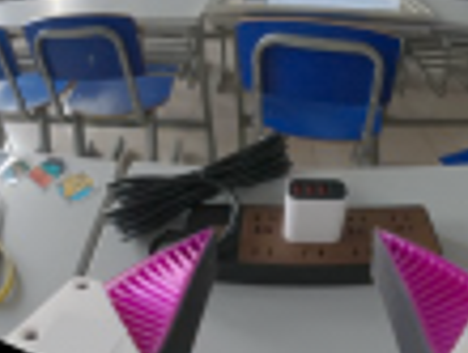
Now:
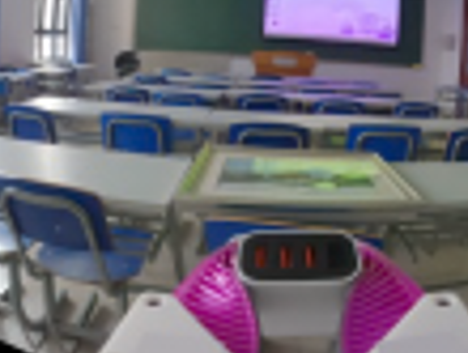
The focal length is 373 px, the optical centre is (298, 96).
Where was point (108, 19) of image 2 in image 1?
out of view
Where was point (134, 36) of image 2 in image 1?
out of view
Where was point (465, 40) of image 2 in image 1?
out of view
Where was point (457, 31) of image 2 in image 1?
out of view
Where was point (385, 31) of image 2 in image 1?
out of view
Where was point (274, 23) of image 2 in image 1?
out of view
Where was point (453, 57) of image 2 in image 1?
out of view
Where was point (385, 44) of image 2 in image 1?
out of view
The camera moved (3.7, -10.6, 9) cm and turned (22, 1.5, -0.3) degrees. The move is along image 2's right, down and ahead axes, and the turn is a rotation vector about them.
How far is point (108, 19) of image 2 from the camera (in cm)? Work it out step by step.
Same point in image 1: out of view, so can't triangulate
Estimated depth ≈ 619.7 cm
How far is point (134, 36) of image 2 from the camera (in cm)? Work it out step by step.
Same point in image 1: out of view, so can't triangulate
Estimated depth ≈ 628.6 cm
